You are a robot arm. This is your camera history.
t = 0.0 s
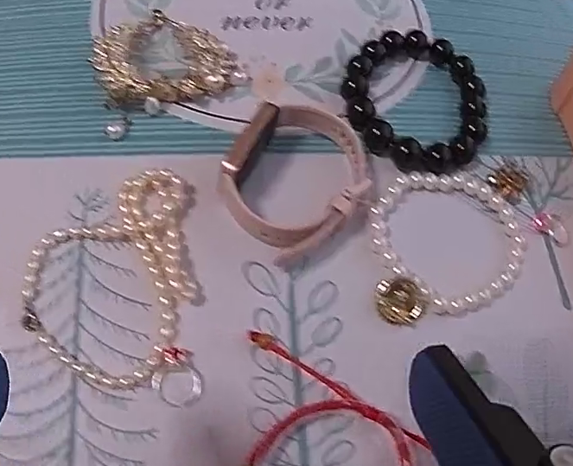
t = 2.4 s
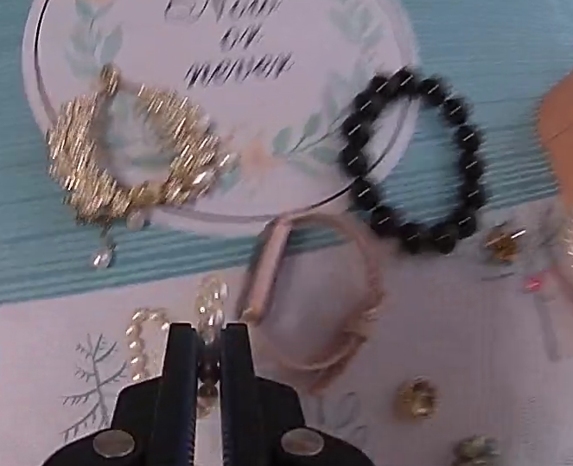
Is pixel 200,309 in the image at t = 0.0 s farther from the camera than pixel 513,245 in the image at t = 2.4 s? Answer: no
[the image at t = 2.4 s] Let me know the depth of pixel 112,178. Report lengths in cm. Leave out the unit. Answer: 21.0
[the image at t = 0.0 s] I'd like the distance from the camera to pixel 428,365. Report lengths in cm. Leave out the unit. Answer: 11.2
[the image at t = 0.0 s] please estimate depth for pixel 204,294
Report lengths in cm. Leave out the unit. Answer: 21.0
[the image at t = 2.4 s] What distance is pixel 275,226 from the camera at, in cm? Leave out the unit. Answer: 21.8
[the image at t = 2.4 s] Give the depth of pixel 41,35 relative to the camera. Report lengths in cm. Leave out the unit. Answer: 21.9
